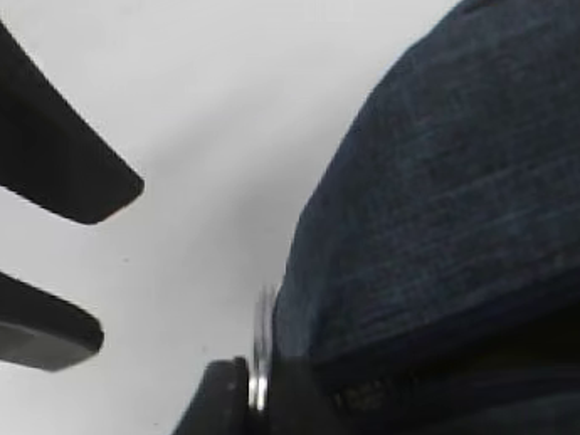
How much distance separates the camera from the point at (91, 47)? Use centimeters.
42.5 cm
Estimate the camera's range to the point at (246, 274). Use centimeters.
33.7 cm
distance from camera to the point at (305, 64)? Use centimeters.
40.7 cm
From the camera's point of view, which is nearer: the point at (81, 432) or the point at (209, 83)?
the point at (81, 432)
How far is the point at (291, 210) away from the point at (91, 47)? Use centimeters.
15.0 cm
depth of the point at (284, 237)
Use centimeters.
34.8 cm
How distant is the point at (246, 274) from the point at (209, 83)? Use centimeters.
11.3 cm
